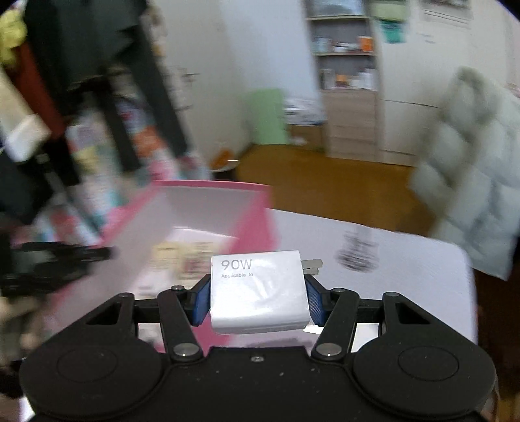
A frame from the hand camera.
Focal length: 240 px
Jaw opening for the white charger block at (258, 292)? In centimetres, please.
5.2

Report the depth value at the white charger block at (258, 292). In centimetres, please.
12.6

